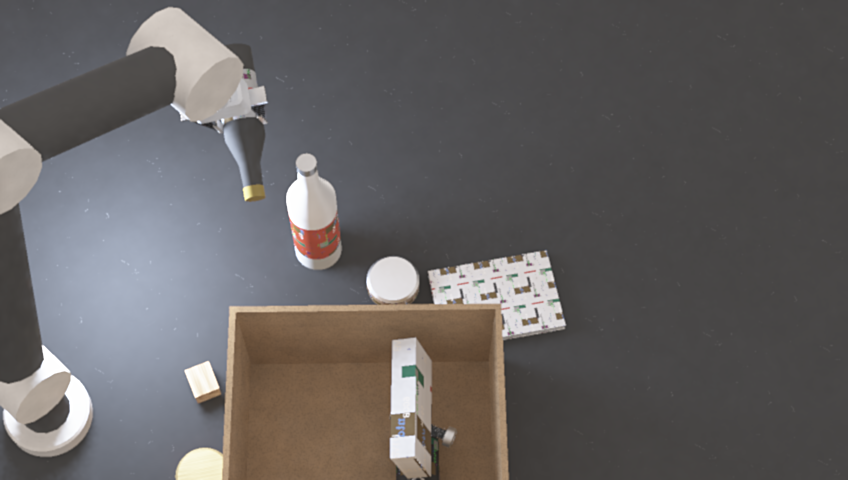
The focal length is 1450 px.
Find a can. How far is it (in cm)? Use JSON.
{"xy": [393, 281], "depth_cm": 235.0}
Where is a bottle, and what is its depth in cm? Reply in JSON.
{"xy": [314, 216], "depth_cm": 222.5}
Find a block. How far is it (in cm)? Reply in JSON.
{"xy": [203, 382], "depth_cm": 228.0}
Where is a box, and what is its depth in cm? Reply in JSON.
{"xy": [411, 408], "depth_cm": 210.3}
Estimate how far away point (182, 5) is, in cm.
262.2
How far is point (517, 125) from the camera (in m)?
2.517
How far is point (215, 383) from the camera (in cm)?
228.0
